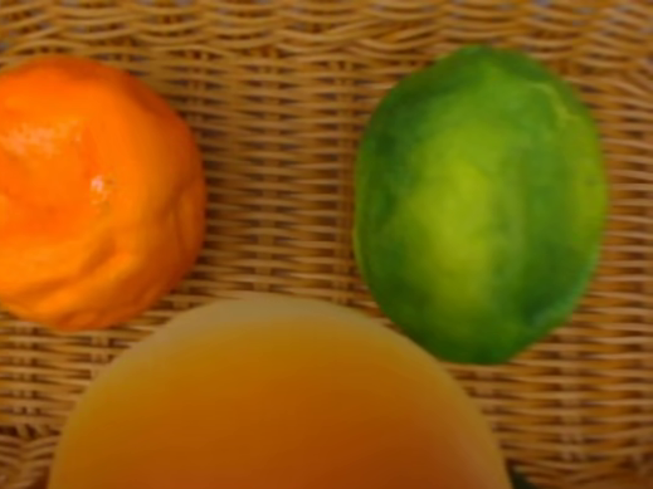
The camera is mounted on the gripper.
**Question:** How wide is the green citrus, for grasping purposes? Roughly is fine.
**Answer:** 64 mm

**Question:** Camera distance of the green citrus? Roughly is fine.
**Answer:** 186 mm

